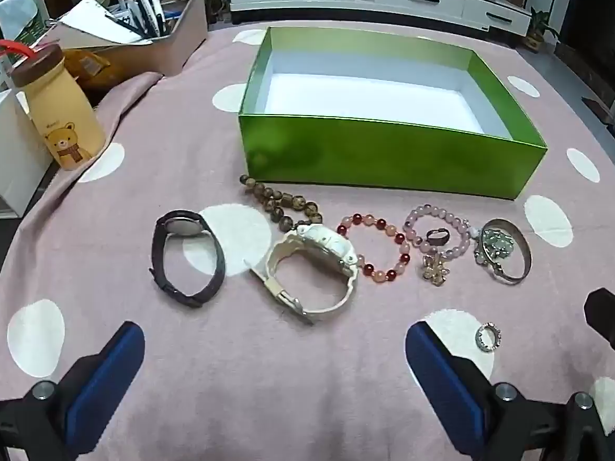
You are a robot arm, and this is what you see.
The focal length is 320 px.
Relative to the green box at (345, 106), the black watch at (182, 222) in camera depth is closer.
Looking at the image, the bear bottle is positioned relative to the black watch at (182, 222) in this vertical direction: up.
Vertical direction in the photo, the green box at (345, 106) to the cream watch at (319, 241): down.
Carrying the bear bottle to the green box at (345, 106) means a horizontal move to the right in the frame.
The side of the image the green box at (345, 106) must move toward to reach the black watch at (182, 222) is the left.
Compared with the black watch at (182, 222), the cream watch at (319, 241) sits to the right in the photo.
